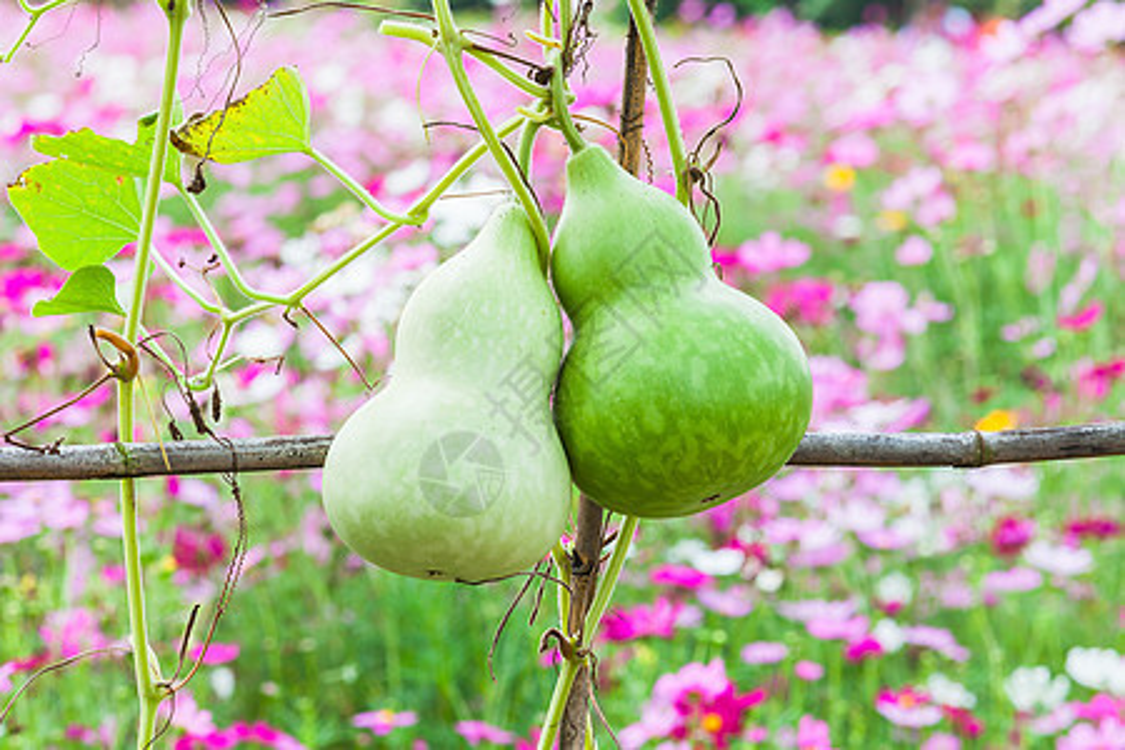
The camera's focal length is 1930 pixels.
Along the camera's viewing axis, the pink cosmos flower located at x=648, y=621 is 53.4in out.
